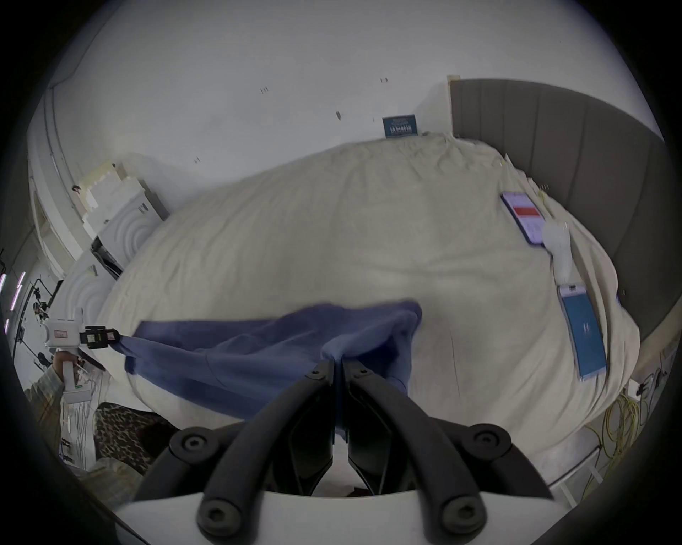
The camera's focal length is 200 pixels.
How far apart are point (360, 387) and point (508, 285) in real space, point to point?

29 cm

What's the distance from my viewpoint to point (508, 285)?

23 cm

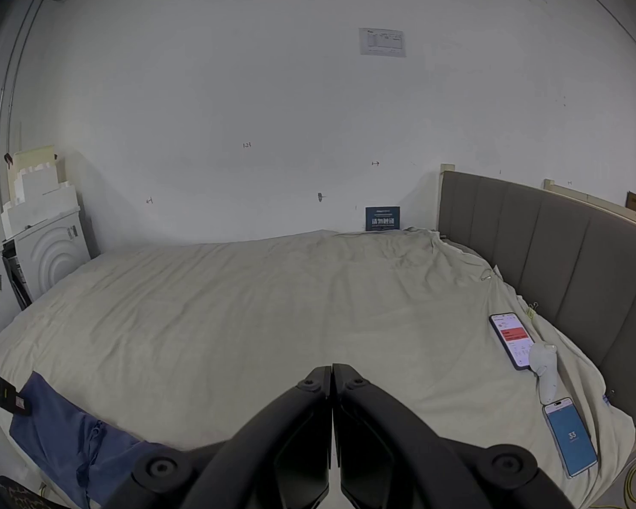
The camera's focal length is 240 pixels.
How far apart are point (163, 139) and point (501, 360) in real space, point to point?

161 cm

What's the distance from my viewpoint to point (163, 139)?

105 cm

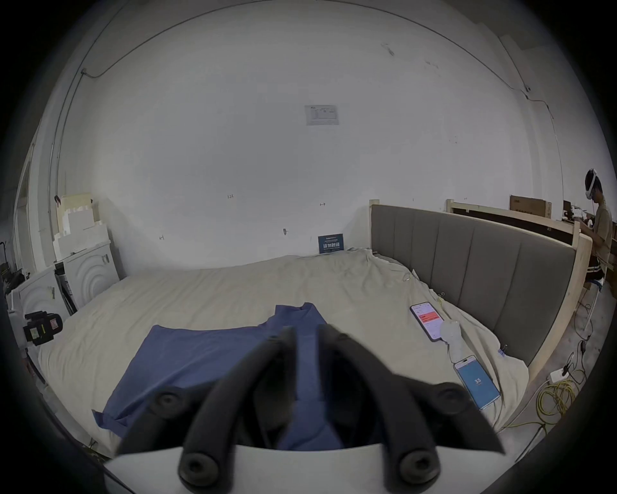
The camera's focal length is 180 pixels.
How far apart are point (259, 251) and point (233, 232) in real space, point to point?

23 cm

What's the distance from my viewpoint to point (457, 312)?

41 cm

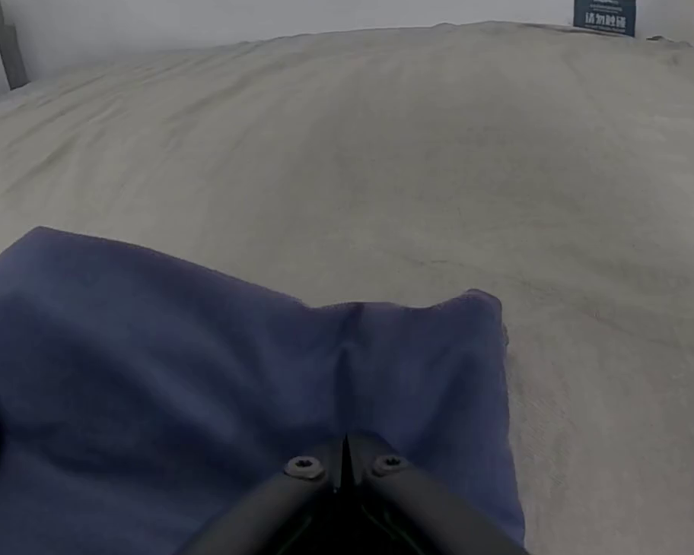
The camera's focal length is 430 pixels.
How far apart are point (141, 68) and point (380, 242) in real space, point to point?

85 cm

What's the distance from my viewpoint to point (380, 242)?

21 cm

